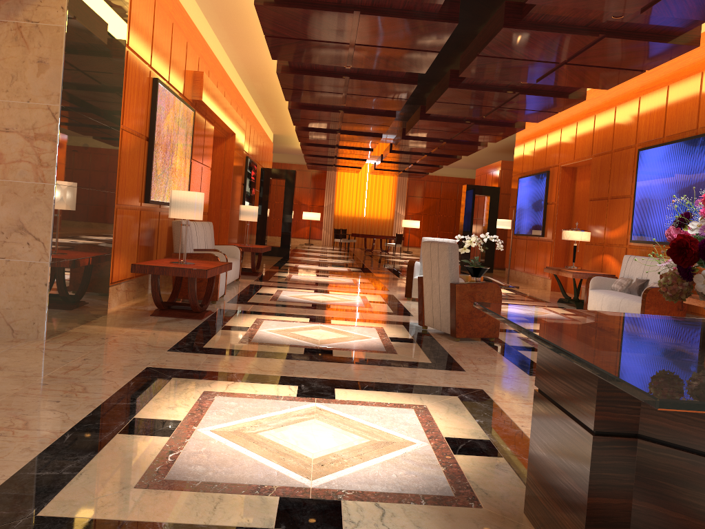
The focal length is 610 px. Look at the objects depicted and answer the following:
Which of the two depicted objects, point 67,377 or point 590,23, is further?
point 590,23

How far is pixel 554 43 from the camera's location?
6.86 m

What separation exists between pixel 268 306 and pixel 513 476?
503cm

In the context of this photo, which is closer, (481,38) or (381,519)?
(381,519)

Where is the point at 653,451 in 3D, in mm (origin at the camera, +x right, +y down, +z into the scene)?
(894, 629, 1815)

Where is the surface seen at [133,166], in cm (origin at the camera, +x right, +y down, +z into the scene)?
(-237, -80, 661)

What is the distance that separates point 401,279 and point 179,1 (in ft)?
23.5

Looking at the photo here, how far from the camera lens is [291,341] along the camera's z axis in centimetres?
537

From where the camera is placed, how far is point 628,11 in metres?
5.77

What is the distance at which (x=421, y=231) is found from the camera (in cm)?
2922

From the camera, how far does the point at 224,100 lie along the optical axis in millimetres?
10854

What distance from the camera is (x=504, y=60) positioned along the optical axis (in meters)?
7.68

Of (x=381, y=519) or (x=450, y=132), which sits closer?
(x=381, y=519)

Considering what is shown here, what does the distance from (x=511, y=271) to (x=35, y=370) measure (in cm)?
1324

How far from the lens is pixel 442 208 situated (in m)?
29.2

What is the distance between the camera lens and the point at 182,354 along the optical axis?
180 inches

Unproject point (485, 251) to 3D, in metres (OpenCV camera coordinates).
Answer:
(3.86, 0.32, 17.67)

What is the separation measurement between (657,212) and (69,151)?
25.3 ft

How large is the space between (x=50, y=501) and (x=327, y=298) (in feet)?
21.3

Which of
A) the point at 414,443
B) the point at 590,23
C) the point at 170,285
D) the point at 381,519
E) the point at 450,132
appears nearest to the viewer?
the point at 381,519

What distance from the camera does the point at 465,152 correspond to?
16.6 m

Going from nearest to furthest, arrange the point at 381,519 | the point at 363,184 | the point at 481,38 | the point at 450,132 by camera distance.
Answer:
1. the point at 381,519
2. the point at 481,38
3. the point at 450,132
4. the point at 363,184

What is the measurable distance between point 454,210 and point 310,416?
2653 centimetres
